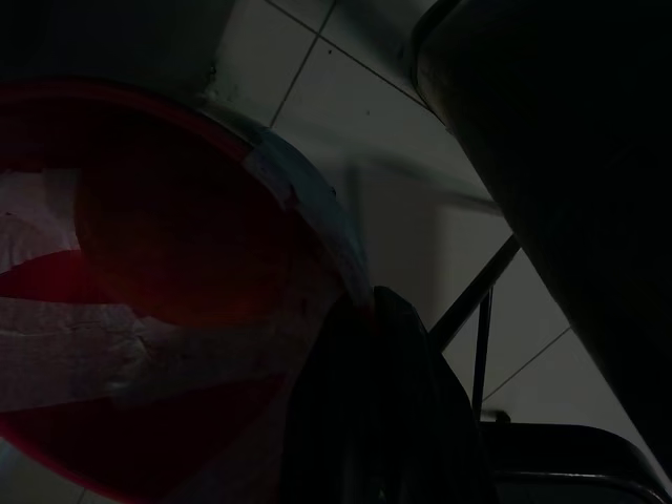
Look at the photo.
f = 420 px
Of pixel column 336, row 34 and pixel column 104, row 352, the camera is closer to pixel column 104, row 352.
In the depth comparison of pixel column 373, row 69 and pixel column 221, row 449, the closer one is pixel column 221, row 449.
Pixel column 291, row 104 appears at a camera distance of 682 millimeters.
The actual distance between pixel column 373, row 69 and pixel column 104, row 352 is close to 585 millimeters.
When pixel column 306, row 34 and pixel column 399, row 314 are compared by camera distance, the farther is pixel column 306, row 34.
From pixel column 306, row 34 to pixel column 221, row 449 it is 578 millimeters.
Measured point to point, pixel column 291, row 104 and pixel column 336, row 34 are 128 millimeters apart.
